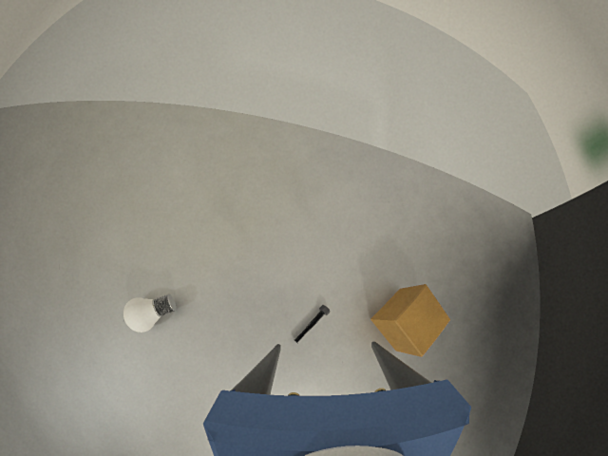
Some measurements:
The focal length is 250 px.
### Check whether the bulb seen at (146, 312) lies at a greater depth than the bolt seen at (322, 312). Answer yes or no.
No.

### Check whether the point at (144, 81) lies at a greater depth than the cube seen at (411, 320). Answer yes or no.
Yes.

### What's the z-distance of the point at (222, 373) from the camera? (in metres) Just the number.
0.198

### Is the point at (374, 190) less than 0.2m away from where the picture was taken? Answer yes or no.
No.

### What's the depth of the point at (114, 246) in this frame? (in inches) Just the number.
8.3

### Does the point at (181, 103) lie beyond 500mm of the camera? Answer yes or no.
Yes.

